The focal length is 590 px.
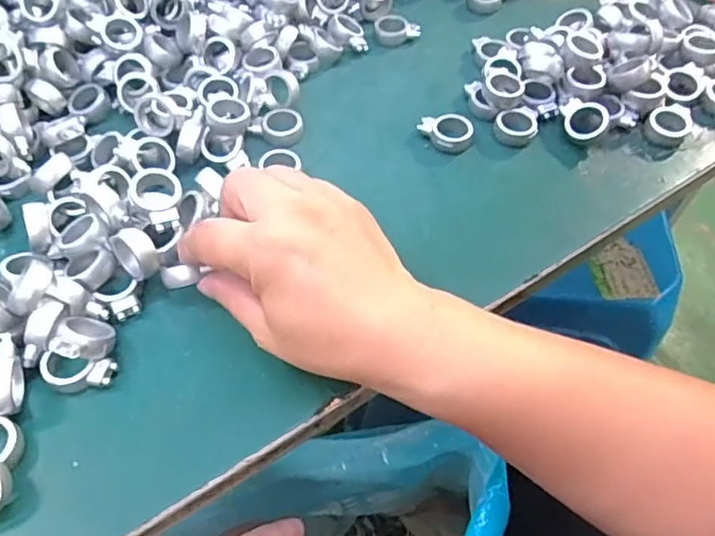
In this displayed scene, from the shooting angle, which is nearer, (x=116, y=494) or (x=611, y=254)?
(x=116, y=494)

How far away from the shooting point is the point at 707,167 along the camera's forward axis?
14.72 inches

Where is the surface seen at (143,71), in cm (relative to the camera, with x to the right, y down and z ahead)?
(-13.7, -12.6, 37.7)

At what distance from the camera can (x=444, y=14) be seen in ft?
1.528

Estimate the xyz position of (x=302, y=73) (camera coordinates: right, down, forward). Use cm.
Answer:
(-3.8, -13.5, 41.0)

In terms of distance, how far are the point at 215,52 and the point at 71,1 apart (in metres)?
0.095

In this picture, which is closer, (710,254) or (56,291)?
(56,291)

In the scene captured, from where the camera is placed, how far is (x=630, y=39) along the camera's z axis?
1.320 ft

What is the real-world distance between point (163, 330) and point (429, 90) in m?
0.242

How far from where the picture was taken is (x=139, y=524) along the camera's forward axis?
0.242m

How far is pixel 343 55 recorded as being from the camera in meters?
0.429

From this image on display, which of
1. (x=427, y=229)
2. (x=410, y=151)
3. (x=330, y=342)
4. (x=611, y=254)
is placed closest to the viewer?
(x=330, y=342)

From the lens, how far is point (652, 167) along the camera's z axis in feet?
1.214

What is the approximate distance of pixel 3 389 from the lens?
0.255 meters

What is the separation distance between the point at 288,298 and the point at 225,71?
222mm

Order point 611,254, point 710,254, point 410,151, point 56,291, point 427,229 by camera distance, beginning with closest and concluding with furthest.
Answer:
1. point 56,291
2. point 427,229
3. point 410,151
4. point 611,254
5. point 710,254

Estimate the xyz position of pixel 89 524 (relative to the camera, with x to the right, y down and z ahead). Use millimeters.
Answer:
(-112, 107, 242)

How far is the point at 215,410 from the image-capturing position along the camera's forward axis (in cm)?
27.2

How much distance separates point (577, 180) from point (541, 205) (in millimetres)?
33

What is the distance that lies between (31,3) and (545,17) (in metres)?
0.360

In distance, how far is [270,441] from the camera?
0.881ft

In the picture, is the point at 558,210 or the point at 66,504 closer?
the point at 66,504

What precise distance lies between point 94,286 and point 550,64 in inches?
12.19
